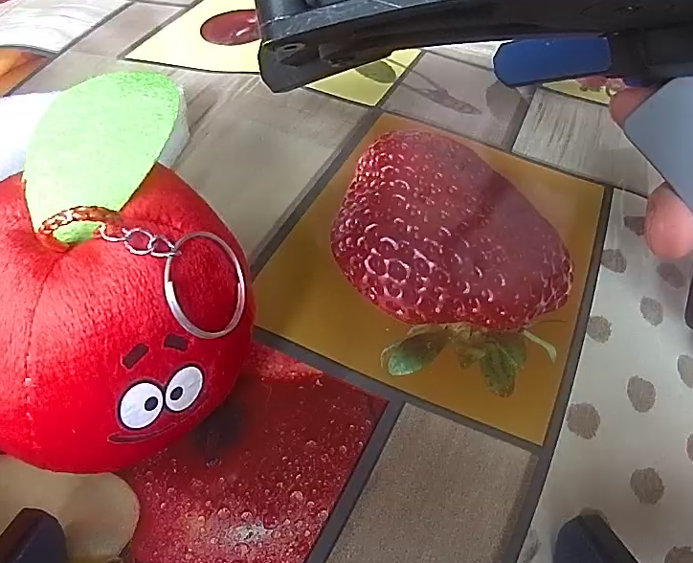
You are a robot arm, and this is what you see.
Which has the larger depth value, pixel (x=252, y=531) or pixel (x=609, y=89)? The farther one is pixel (x=609, y=89).
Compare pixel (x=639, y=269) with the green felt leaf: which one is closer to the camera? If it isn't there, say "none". The green felt leaf, I think.
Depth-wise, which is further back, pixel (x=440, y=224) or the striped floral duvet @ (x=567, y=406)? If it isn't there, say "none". none
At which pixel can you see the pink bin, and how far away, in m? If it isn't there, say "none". none
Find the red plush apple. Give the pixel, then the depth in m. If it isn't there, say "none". (x=88, y=329), 0.088 m
